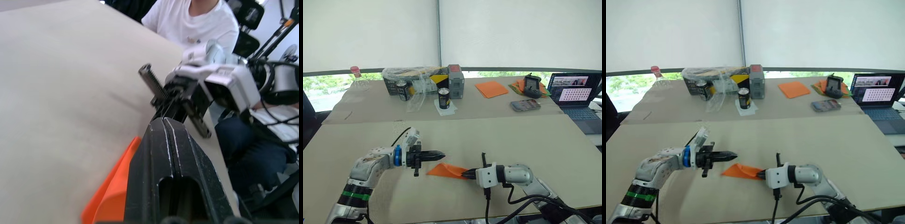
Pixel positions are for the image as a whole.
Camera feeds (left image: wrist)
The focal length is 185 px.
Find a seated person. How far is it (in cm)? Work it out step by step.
Pixel: (191, 23)
Edge pixels: (144, 16), (238, 27)
Apparent size = √((238 − 144)² + (27 − 16)²) = 95 px
Real size ≈ 46.0 cm
Depth = focal length × real size ÷ apparent size = 185 × 46.0 ÷ 95 = 89.6 cm
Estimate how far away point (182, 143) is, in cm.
6.9
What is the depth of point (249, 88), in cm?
18.0
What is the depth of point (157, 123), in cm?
8.4
